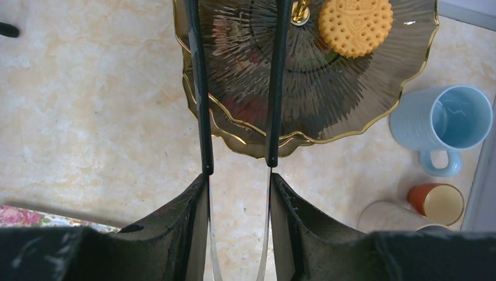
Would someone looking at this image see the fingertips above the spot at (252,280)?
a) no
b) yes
b
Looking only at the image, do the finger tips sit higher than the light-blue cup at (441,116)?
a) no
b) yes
a
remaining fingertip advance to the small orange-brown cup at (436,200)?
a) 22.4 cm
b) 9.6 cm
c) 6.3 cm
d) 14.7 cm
b
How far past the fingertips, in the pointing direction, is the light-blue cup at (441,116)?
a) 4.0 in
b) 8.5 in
b
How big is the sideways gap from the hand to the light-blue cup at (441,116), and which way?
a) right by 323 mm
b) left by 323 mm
a
